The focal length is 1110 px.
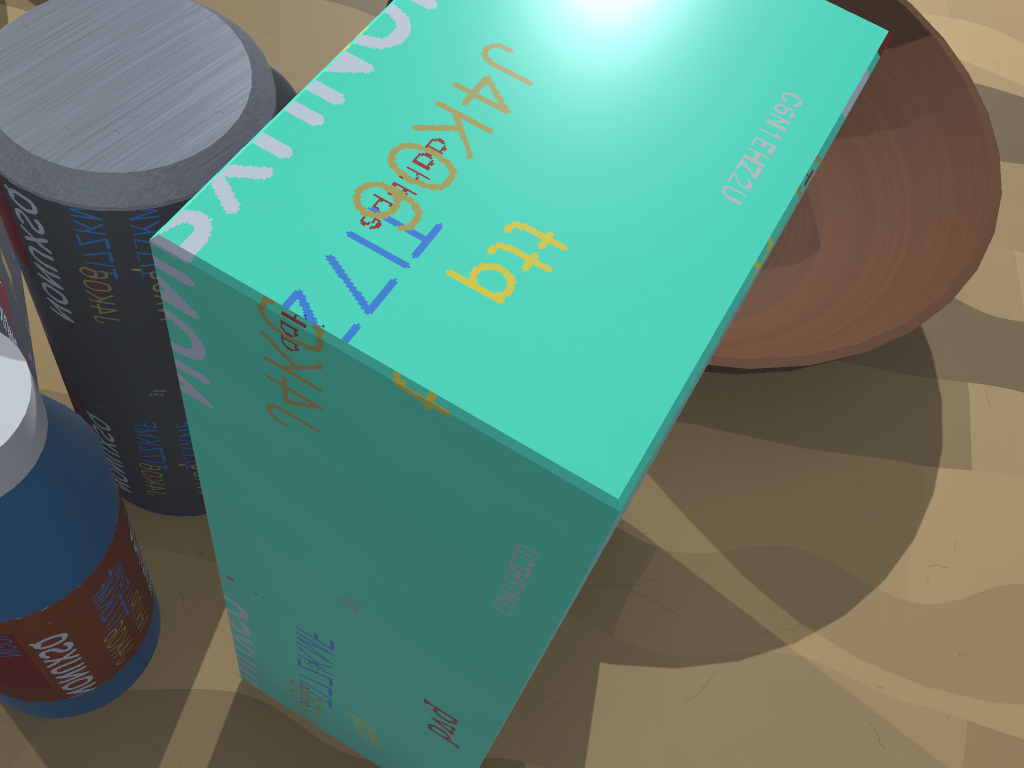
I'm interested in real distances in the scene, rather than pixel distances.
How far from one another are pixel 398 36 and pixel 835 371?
23.8 cm

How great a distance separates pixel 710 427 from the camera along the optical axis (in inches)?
13.17

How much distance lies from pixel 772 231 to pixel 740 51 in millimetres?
32

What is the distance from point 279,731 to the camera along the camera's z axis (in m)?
0.27

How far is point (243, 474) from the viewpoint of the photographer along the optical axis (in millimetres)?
169

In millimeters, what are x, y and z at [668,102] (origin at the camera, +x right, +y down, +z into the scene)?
(21, -38, 150)

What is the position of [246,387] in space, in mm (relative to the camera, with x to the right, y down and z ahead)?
(-34, 0, 144)

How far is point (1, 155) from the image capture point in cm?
18.5

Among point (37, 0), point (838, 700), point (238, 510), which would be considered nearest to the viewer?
point (238, 510)

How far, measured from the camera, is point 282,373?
0.14 meters

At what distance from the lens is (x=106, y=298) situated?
20.7 centimetres

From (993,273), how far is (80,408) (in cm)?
29.7

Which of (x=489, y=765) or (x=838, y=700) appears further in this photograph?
(x=838, y=700)

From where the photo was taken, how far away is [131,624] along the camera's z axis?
0.819 ft

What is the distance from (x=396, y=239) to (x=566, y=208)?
22 mm

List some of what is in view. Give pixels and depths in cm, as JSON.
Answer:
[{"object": "box", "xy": [475, 328], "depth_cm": 12.7}]

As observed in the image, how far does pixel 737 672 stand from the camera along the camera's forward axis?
0.30 meters

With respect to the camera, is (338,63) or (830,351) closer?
(338,63)
